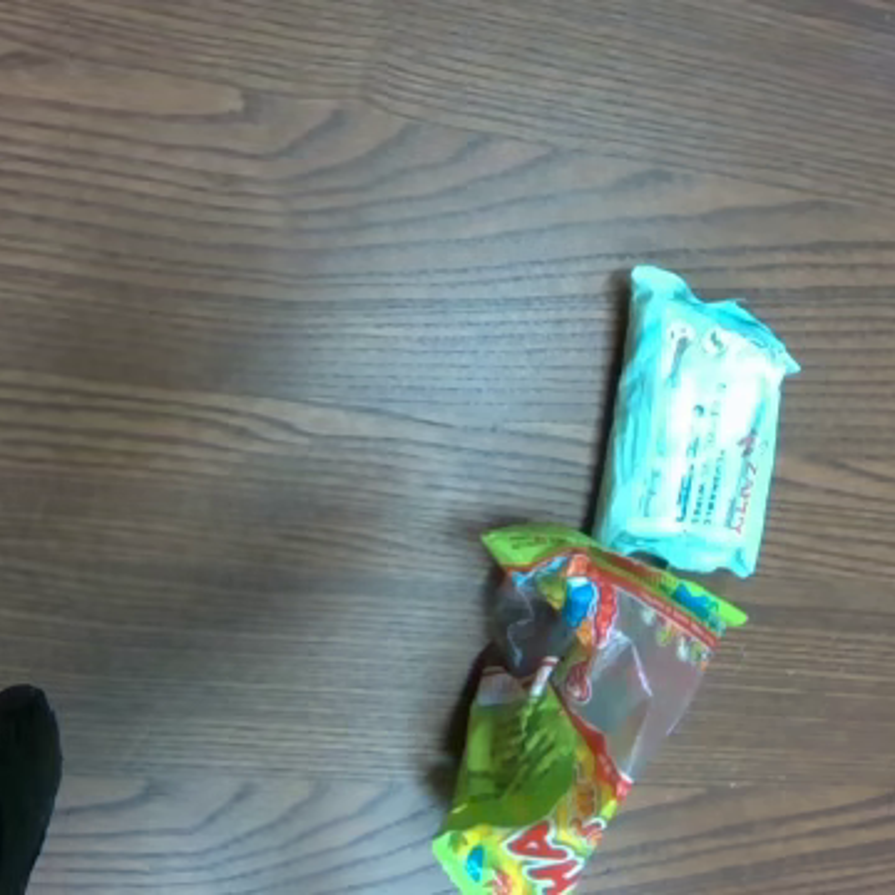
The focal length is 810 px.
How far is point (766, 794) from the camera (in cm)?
39.2
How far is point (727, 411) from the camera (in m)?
0.338
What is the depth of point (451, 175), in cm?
34.2
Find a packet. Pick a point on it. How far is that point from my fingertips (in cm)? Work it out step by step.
Where the fingertips would meet: pixel (462, 735), depth ≈ 9.5 cm
Packet: pixel (684, 486), depth ≈ 33.9 cm
Ahead = object depth − fingertip depth = 33.9 − 9.5 = 24.4 cm
Right of the fingertips ≈ 9.1 cm
Down from the fingertips ≈ -1.9 cm
Total distance = √(ahead² + right² + down²) = √(24.4² + 9.1² + (-1.9)²) = 26.1 cm
